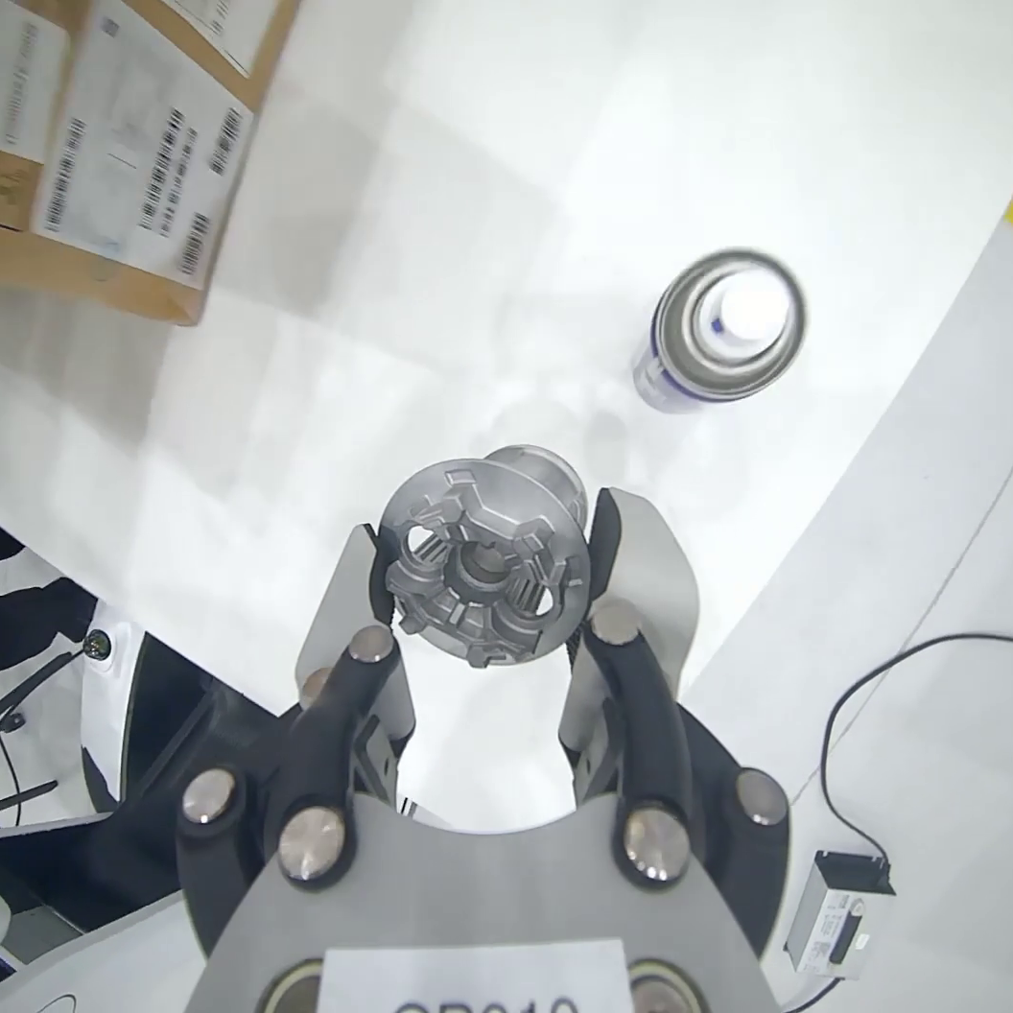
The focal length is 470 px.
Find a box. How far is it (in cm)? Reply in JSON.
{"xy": [79, 142], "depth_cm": 16.6}
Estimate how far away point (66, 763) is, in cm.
116.5
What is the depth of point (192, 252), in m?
0.246
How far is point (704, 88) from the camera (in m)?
0.205
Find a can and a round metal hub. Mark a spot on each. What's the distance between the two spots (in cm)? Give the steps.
Can: at (726, 336), depth ≈ 12.5 cm
Round metal hub: at (487, 575), depth ≈ 11.8 cm
Offset in the image plane ≈ 9.1 cm
Depth offset = 12.5 - 11.8 = 0.7 cm
Straight-line distance = √(offset in the image plane² + depth offset²) = √(9.1² + 0.7²) = 9.1 cm
